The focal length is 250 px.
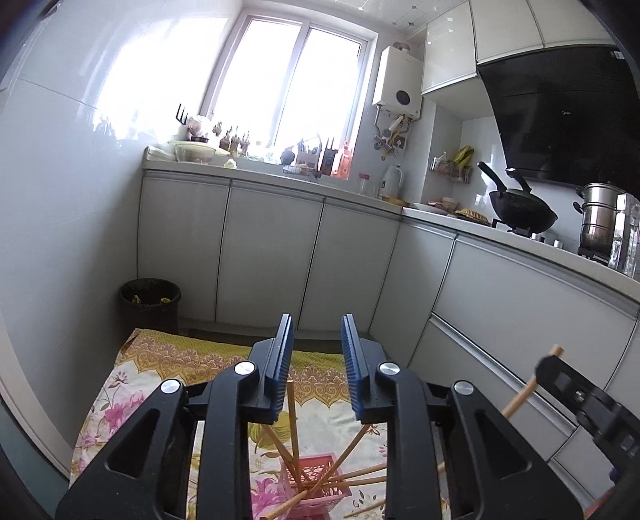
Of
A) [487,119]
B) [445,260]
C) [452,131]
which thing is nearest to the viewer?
[445,260]

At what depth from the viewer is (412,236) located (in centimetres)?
107.0

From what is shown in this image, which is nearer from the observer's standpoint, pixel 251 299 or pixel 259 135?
pixel 251 299

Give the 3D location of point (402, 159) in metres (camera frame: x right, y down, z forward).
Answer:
(0.597, -0.735, 1.609)

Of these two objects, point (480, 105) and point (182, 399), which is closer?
point (182, 399)

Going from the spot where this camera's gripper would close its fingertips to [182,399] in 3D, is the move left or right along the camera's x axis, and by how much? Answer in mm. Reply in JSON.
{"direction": "left", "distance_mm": 43}

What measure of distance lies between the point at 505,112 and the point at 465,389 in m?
1.40

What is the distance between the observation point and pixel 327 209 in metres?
1.06

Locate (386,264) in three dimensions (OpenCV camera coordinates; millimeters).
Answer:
(336, 16, 1218)

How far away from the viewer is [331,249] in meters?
1.11

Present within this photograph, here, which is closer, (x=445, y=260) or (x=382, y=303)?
(x=445, y=260)

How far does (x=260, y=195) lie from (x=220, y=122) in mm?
807

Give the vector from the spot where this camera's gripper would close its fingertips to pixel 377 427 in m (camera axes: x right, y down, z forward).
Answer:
(0.122, 0.315, 0.296)

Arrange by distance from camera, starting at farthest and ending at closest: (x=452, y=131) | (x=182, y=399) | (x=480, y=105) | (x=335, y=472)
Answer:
(x=452, y=131) > (x=480, y=105) > (x=335, y=472) > (x=182, y=399)

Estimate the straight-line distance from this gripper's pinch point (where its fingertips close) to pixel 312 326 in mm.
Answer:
1127

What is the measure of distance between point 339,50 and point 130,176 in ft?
5.74

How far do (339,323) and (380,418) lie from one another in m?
1.23

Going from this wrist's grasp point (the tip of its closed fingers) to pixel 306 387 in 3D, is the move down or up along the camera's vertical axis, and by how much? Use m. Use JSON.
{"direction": "down", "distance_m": 0.255}

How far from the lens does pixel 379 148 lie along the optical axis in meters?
1.57

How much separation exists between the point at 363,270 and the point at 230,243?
0.63 m

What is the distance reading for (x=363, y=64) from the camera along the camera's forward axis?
57.12 inches

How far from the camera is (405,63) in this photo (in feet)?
4.13

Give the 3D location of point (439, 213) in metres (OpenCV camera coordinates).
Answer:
(0.679, -0.273, 1.266)

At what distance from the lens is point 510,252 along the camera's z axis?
57.8 centimetres

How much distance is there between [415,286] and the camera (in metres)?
1.01

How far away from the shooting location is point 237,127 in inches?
53.53

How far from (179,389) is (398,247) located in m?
1.19
